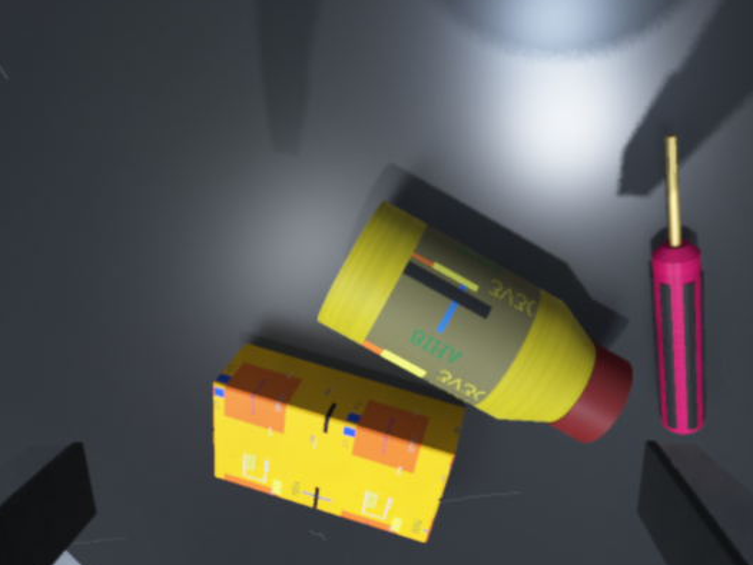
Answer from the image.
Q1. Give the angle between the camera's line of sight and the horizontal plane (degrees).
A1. 56°

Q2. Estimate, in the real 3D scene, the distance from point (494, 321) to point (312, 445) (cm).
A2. 9.7cm

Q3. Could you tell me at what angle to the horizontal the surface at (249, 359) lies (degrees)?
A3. 90°

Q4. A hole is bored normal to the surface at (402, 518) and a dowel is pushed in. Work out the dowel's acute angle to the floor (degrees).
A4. 90°

